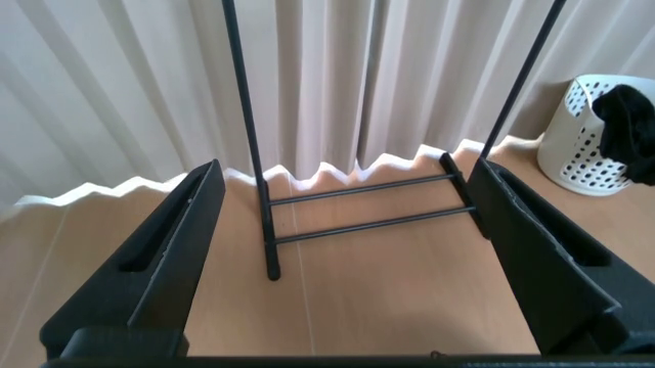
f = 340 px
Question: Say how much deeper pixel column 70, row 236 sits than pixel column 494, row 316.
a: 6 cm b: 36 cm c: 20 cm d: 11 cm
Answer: c

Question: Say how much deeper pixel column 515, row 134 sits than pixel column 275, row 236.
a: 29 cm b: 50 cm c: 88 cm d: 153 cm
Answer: a

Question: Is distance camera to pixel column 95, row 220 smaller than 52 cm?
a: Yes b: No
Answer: b

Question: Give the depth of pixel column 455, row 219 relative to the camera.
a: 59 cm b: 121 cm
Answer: b

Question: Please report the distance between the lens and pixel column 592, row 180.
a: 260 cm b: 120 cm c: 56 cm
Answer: b

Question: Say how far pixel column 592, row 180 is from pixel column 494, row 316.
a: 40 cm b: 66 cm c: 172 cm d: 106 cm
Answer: b

